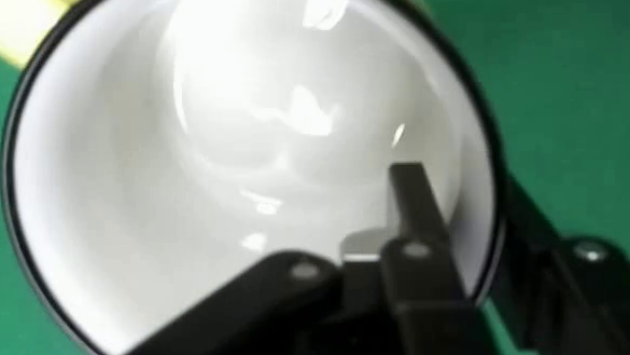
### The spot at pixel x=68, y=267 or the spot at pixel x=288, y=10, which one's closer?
spot at pixel x=68, y=267

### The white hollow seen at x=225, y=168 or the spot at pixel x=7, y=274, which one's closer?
white hollow seen at x=225, y=168

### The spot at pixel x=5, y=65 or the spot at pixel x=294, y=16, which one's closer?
spot at pixel x=294, y=16

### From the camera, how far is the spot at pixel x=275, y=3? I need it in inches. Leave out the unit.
7.7

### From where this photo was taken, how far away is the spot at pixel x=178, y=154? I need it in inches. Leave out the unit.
7.9

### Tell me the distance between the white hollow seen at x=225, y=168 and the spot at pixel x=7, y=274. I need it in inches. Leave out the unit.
3.9

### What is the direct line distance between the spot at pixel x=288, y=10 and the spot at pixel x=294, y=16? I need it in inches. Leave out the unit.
0.1

